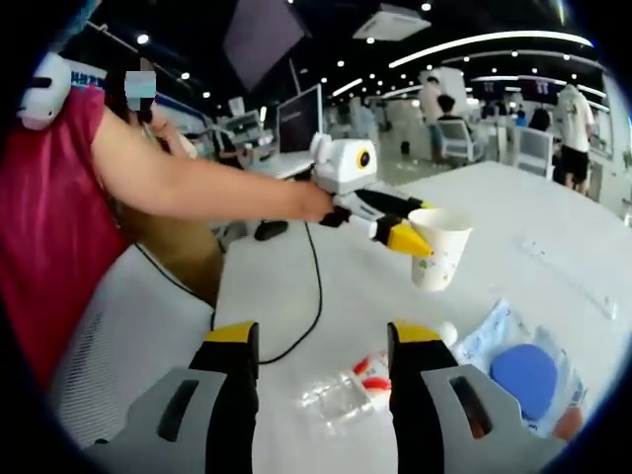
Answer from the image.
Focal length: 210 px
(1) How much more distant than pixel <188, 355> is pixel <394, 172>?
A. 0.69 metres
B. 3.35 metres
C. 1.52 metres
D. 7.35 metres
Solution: B
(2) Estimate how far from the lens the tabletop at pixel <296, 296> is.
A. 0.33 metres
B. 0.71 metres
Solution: A
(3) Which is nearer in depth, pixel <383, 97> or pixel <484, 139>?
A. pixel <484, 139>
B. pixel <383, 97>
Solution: A
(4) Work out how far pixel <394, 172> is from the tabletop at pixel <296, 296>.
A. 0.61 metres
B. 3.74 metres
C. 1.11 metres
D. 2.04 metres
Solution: B
